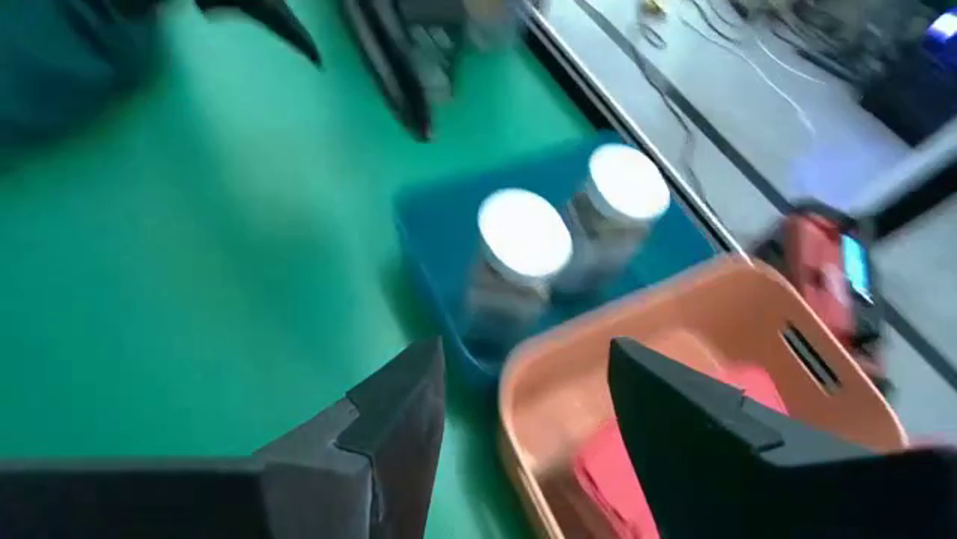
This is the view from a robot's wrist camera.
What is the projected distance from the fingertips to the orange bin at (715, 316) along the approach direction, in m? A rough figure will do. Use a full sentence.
Depth-wise, along the approach, the orange bin at (715, 316) lies in front of the fingers by 0.21 m.
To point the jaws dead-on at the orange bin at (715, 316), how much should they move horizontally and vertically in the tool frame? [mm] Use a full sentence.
Aligning the claw with the orange bin at (715, 316) in gripper coordinates takes 147 mm right and 91 mm down.
